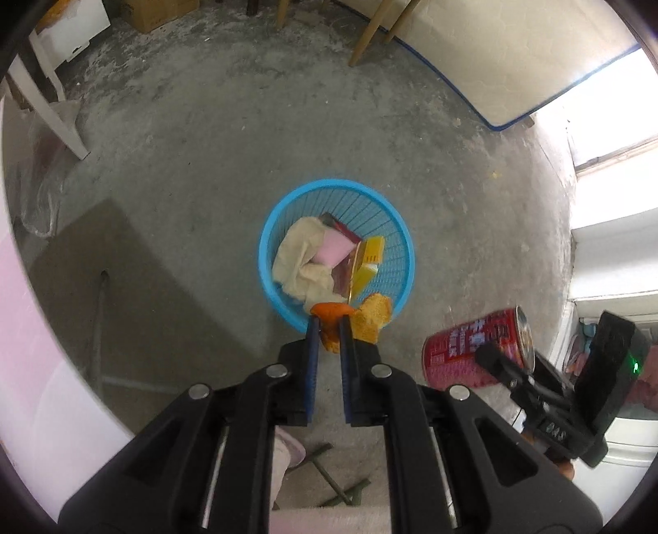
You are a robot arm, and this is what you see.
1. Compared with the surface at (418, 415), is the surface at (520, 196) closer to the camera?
No
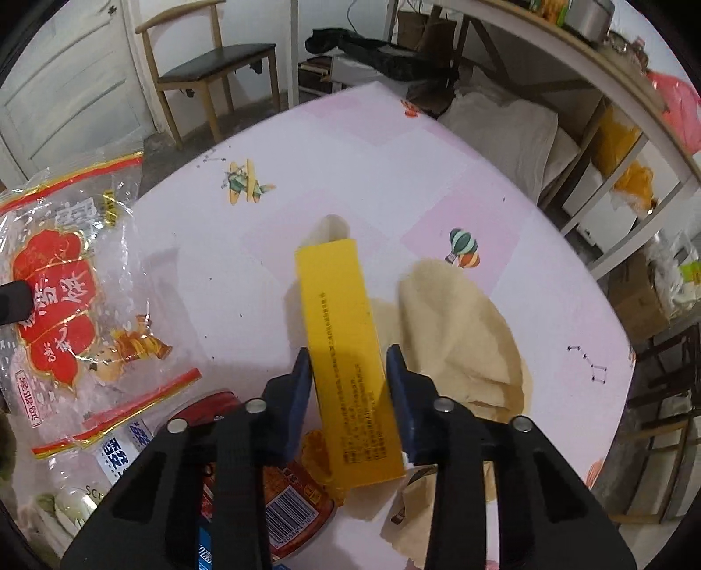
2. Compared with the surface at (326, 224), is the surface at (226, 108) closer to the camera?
No
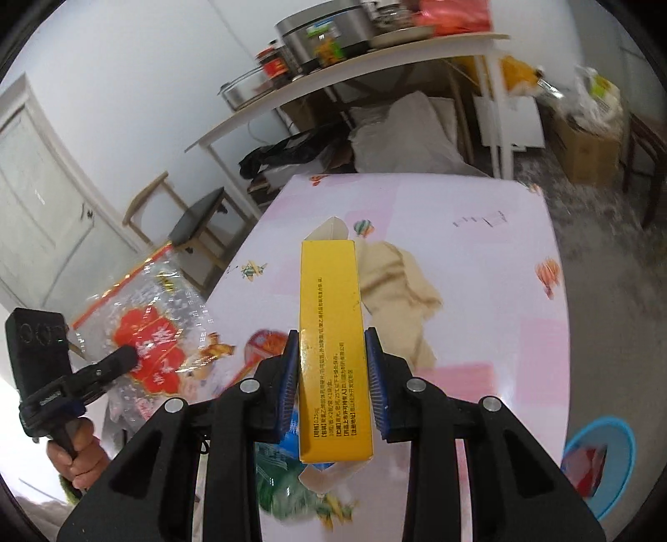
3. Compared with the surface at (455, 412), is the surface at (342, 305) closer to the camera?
No
